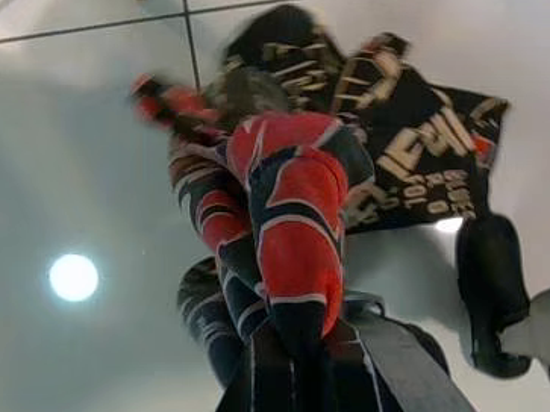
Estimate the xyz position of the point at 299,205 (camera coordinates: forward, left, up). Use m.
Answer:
(0.106, -0.004, 0.000)

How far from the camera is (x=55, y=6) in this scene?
0.632 metres

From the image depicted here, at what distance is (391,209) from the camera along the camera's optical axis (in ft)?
2.231

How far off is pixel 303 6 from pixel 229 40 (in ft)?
0.277

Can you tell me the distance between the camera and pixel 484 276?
0.651 m

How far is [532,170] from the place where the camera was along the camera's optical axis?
0.712 metres

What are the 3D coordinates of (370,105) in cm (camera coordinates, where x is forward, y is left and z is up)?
(66.7, -10.0, 10.5)

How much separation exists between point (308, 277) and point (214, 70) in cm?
58.6

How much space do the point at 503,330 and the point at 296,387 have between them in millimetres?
600

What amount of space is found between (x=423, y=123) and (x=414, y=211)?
95 mm

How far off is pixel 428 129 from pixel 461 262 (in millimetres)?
149

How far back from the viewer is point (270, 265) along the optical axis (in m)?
0.098

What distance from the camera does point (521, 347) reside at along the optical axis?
0.587 m

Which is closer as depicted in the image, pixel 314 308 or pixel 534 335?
pixel 314 308

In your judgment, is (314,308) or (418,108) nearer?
(314,308)

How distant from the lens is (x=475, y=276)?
66.0cm

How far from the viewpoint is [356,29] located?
2.202 ft

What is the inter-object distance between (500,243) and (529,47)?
0.719 ft

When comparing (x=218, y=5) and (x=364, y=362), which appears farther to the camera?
(x=218, y=5)

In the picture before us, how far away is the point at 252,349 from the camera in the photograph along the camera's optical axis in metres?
0.088

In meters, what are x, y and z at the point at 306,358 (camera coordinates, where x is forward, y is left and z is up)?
(0.086, -0.004, -0.021)
